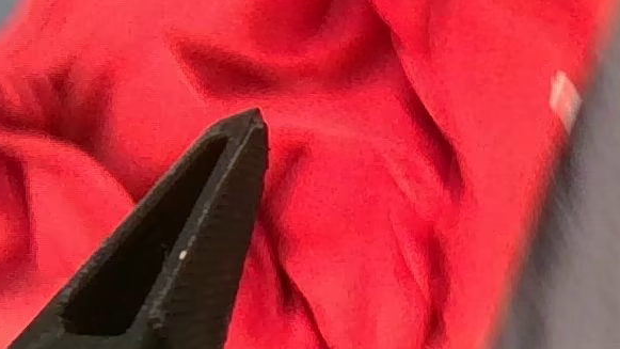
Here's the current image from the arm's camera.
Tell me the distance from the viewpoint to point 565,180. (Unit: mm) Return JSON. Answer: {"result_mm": 225}
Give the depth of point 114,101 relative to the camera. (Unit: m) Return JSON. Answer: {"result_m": 0.251}
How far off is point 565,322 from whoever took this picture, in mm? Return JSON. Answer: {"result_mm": 230}
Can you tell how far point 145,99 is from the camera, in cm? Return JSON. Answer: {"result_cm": 24.7}
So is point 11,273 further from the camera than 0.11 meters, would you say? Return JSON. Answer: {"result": true}
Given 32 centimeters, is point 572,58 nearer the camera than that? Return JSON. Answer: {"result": true}
